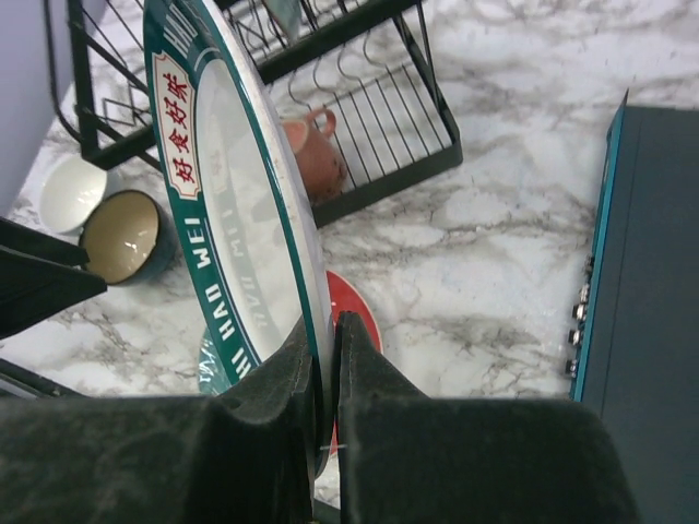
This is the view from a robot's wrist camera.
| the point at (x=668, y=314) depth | 0.34 m. |
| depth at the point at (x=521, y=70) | 0.49 m. |
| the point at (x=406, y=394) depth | 0.08 m. |
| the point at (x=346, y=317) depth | 0.13 m. |
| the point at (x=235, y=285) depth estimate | 0.25 m. |
